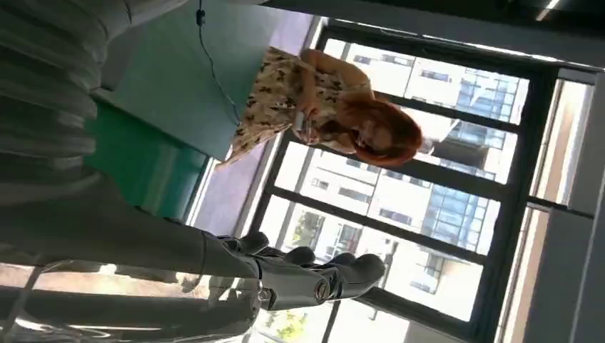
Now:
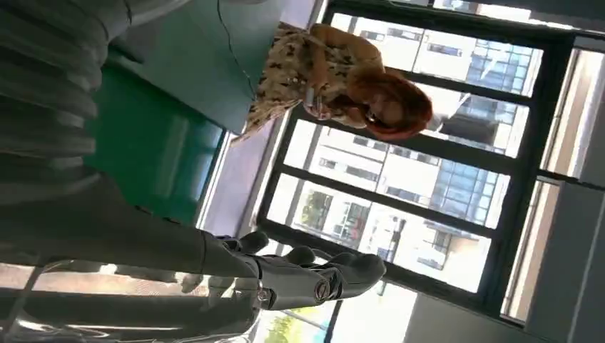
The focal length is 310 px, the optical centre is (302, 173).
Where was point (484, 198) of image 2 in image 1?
[475, 221]
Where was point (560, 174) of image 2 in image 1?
[549, 201]
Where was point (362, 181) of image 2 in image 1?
[355, 203]
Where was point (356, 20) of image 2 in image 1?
[349, 46]
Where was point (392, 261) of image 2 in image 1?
[383, 286]
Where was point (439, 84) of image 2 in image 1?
[429, 110]
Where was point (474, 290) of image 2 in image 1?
[467, 319]
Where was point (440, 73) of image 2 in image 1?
[431, 99]
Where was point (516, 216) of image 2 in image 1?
[507, 242]
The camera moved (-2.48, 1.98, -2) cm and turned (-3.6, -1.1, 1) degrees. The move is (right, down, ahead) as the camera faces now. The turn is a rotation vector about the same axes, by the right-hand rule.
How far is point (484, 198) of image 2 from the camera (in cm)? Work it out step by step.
Same point in image 1: (475, 221)
Lens distortion: small
Without the rotation = (475, 221) rotated by (3.6, 1.1, -1) degrees = (482, 199)
Shift in x = 482 - 484 = -2 px, too small to triangulate
Depth by eye ~ 239.5 cm
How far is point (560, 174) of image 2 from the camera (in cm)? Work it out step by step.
Same point in image 1: (549, 201)
Lens distortion: small
Without the rotation = (549, 201) rotated by (3.6, 1.1, -1) degrees = (558, 177)
Shift in y = 177 - 174 = 3 px, too small to triangulate
Depth by eye ~ 225.6 cm
